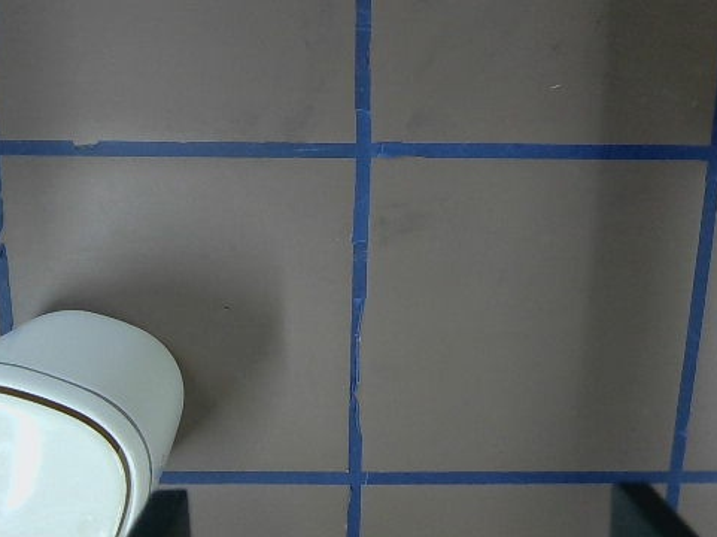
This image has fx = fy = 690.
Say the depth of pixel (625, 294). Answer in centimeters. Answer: 48.1
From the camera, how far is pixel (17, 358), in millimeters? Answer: 365
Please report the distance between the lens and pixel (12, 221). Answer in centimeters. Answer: 45.5
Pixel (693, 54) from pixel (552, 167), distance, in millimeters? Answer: 114
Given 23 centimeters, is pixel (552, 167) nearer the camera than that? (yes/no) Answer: no
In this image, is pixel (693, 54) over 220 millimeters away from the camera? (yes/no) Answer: yes
